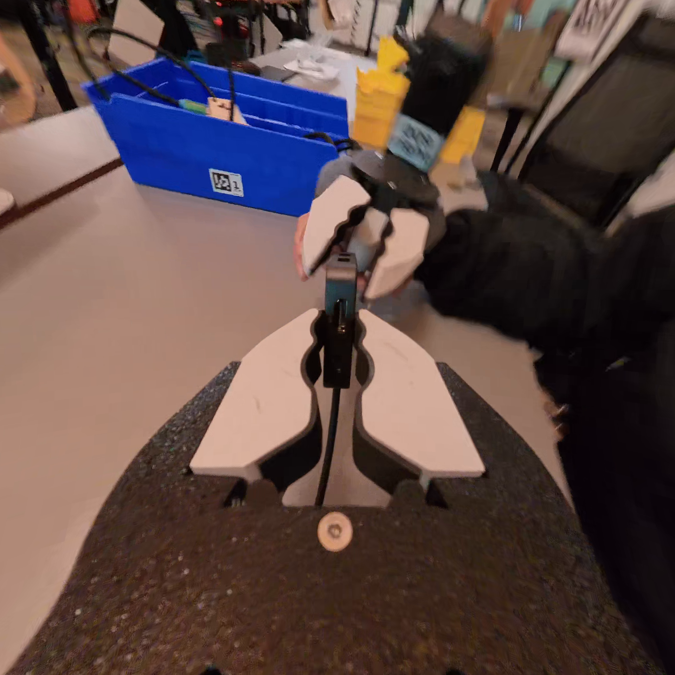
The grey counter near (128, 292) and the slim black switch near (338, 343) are 255 mm apart.
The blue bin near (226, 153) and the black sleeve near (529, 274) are 378 mm apart.
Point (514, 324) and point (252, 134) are 369 mm apart.
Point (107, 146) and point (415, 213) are 519 mm apart.
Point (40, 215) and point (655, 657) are 689 mm apart.
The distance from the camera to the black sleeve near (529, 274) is 310 mm.
